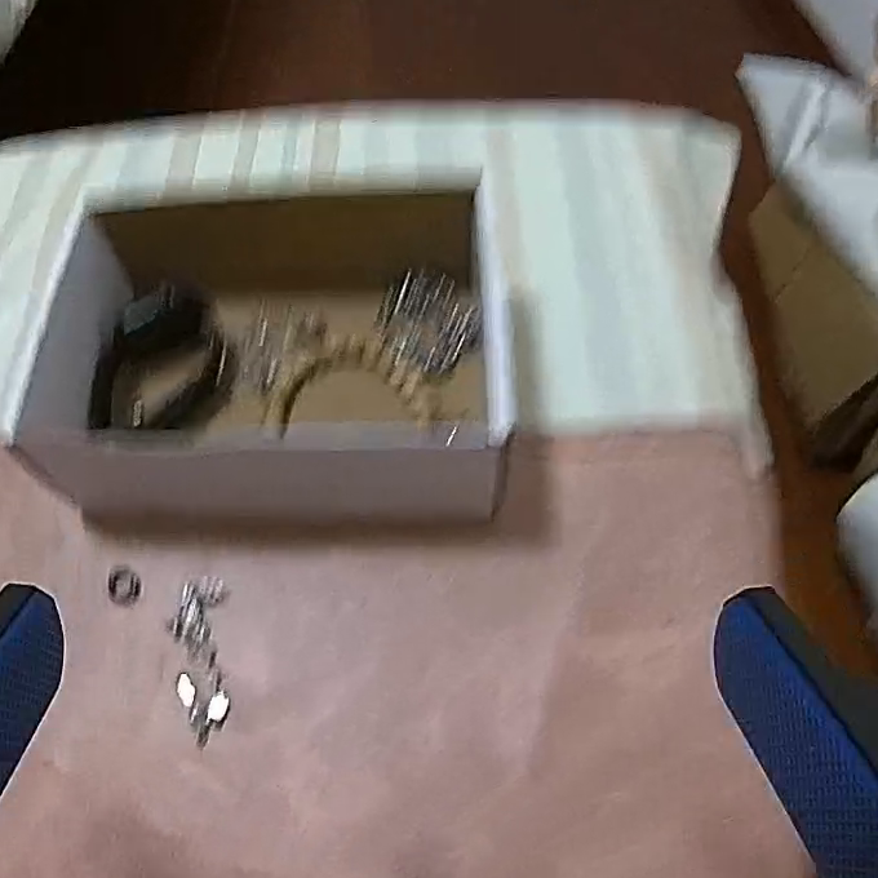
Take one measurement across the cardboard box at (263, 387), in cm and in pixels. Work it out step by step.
Real span ≈ 13.7 cm
Opposite edges: (258, 196), (267, 521)
Span in pixels = √((267 - 258)² + (521 - 196)²) = 325 px
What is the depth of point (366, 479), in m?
0.28
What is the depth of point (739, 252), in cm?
94.6
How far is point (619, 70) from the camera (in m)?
1.16
